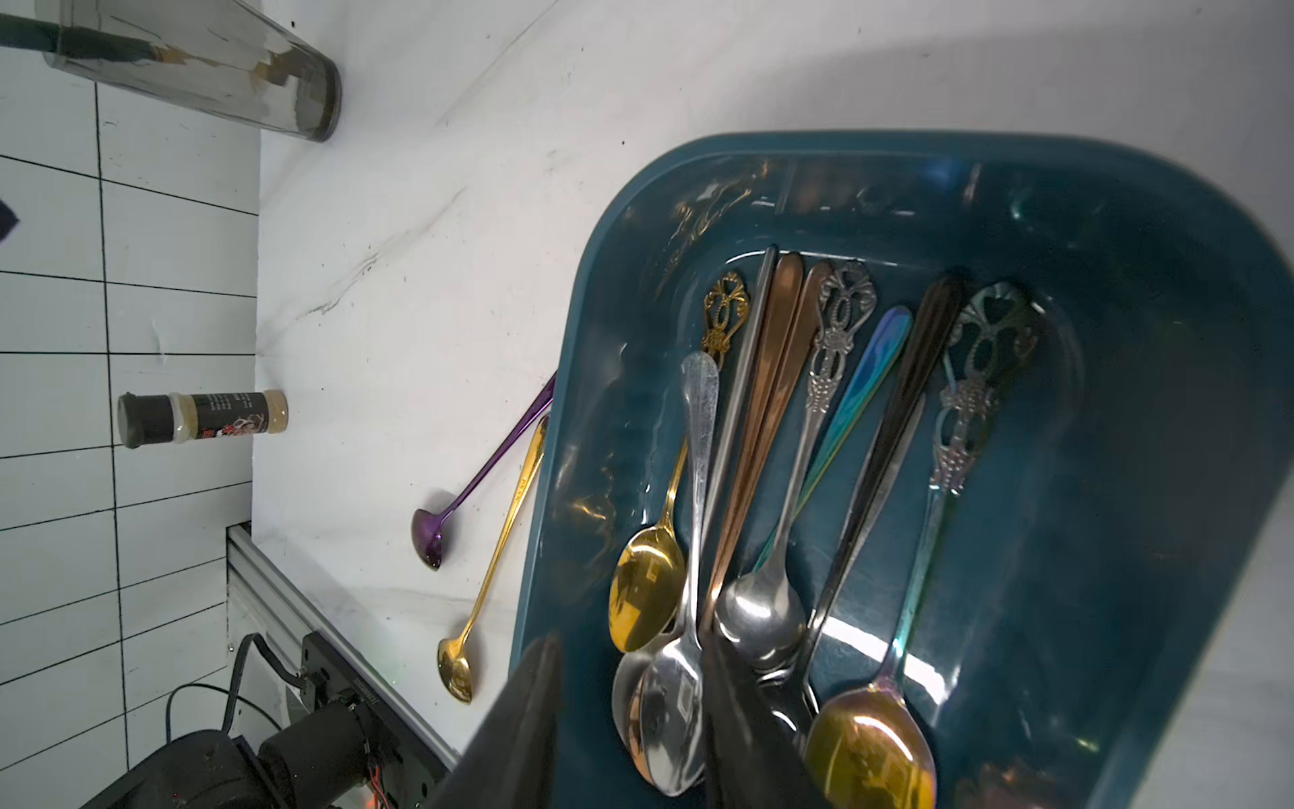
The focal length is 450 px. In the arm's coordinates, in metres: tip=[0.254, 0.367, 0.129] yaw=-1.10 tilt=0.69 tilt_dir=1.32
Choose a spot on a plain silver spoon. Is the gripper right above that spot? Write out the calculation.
Plain silver spoon: at (699, 455)
Where the gripper would land: (766, 534)
Gap right in the image ~ -0.030 m
Gap up in the image ~ 0.027 m
Image right, in the arm's axes = (cos(yaw), sin(yaw)) = (cos(-1.10), sin(-1.10)) = (0.454, -0.891)
Image up, in the arm's axes = (-sin(yaw), cos(yaw)) = (0.891, 0.454)
Move = gap right * image right + gap up * image up = -0.030 * (0.454, -0.891) + 0.027 * (0.891, 0.454) = (0.010, 0.039) m
Goal = tip + move = (0.254, 0.367) + (0.010, 0.039) = (0.264, 0.406) m
Length of the move = sqrt(0.010**2 + 0.039**2) = 0.040 m
Lined up (within 0.02 m)? 0.040 >= 0.02, so no
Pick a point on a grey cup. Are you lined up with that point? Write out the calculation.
Grey cup: at (196, 62)
Where the gripper would land: (766, 534)
Gap right in the image ~ -0.339 m
Gap up in the image ~ 0.246 m
Image right, in the arm's axes = (cos(yaw), sin(yaw)) = (cos(-1.10), sin(-1.10)) = (0.454, -0.891)
Image up, in the arm's axes = (-sin(yaw), cos(yaw)) = (0.891, 0.454)
Move = gap right * image right + gap up * image up = -0.339 * (0.454, -0.891) + 0.246 * (0.891, 0.454) = (0.065, 0.414) m
Goal = tip + move = (0.254, 0.367) + (0.065, 0.414) = (0.319, 0.781) m
Length of the move = sqrt(0.065**2 + 0.414**2) = 0.419 m
Lined up (within 0.02 m)? 0.419 >= 0.02, so no
